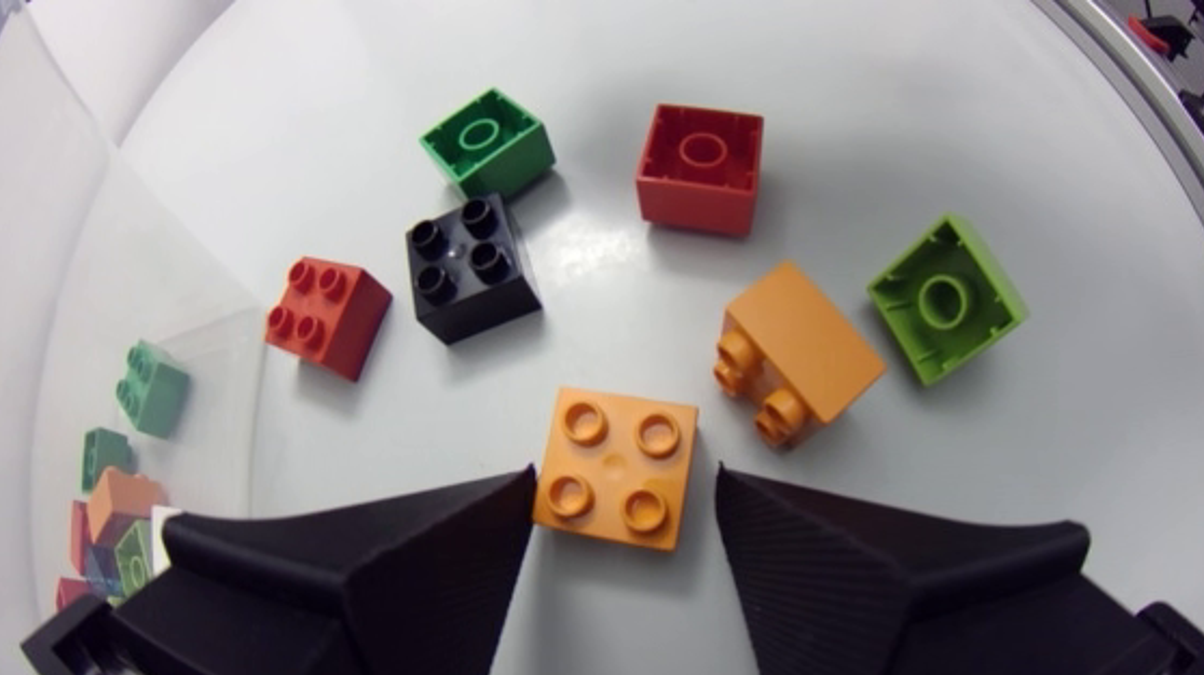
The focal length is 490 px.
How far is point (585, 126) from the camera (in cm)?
16.3
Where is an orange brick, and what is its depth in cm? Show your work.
Location: (611, 466)
Opposite edges: (544, 454), (686, 480)
Span in the image = √((686 − 544)² + (480 − 454)²) = 144 px
Actual span ≈ 3.2 cm
Distance from the camera = focal length × actual span / span in the image = 490 × 3.2 / 144 = 10.9 cm
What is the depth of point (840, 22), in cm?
17.6
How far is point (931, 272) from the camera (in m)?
0.107
